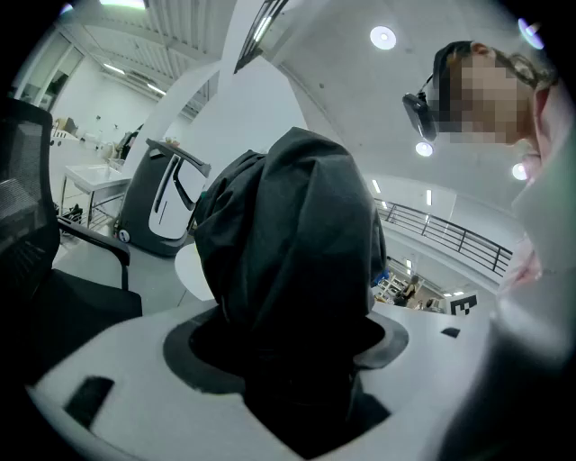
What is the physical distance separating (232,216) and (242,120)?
10.035 ft

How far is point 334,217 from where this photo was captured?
7.1 centimetres

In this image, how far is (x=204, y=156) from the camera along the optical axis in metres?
2.085

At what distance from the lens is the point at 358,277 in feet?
0.223

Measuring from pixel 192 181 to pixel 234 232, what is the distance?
1.418 meters

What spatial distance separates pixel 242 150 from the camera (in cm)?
236.2

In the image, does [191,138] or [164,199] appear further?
[191,138]

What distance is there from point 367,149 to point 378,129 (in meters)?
1.363

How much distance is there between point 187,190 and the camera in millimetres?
1105

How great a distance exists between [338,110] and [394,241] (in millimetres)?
5837

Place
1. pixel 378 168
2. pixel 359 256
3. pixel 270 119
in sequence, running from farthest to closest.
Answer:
pixel 378 168, pixel 270 119, pixel 359 256

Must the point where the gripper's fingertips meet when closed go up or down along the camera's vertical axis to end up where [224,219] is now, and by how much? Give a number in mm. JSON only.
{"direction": "up", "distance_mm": 60}

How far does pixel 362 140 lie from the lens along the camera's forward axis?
526.6 cm

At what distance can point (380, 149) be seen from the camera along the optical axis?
4.984 meters

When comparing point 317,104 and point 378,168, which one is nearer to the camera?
point 317,104

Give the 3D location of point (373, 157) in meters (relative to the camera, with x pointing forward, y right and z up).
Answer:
(5.582, 4.218, 3.571)

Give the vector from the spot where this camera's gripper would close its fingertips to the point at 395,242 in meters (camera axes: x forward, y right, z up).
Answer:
(3.916, 3.745, -0.407)

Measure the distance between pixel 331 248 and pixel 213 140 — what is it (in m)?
2.939

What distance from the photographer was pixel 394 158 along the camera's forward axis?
4.736 metres

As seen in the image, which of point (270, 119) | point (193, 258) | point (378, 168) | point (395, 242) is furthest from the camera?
point (378, 168)

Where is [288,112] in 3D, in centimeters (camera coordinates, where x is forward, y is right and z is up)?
(244.6, 0.6, 256.2)

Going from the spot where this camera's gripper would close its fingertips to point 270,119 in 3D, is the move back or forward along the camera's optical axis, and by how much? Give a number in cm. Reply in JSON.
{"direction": "forward", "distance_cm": 224.0}

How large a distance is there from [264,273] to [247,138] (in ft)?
9.785

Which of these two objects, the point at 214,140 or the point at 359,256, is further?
the point at 214,140

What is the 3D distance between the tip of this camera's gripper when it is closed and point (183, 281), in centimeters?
48.6

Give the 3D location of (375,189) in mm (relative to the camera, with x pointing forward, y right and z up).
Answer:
(7445, 5452, 2497)

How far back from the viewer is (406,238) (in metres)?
3.595
